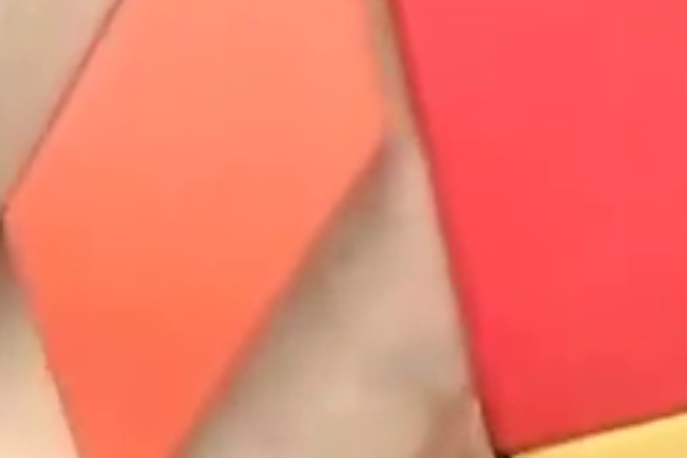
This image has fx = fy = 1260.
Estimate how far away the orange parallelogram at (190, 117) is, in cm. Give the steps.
Actual span ≈ 2.5 cm
Opposite edges: (87, 61), (341, 200)
Span in the image = √((341 − 87)² + (200 − 61)²) = 290 px
Depth = focal length × actual span ÷ span in the image = 1260 × 2.5 ÷ 290 = 10.9 cm
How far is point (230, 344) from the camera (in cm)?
11.7
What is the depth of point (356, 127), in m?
0.110
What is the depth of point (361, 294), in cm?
12.4
